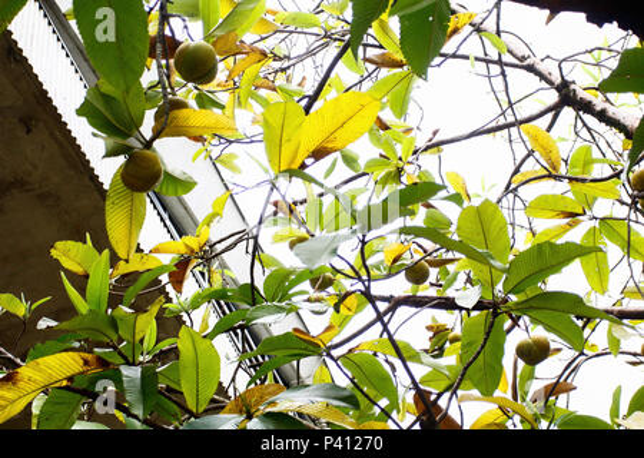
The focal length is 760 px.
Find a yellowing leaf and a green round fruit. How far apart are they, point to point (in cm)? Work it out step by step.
Yellowing leaf: at (315, 411), depth ~ 127.6 cm
Green round fruit: at (196, 62), depth ~ 155.1 cm
Gap across the image ~ 69.5 cm
Depth gap = 155.1 - 127.6 = 27.5 cm
Distance = sqrt(gap across the image**2 + depth gap**2) = sqrt(69.5**2 + 27.5**2) = 74.7 cm
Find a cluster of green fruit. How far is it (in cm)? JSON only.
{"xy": [191, 72], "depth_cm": 156.7}
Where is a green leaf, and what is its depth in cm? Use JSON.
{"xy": [560, 305], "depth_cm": 140.8}
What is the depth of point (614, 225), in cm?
199.5
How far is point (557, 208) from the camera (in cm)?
196.7
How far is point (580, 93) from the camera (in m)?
2.086
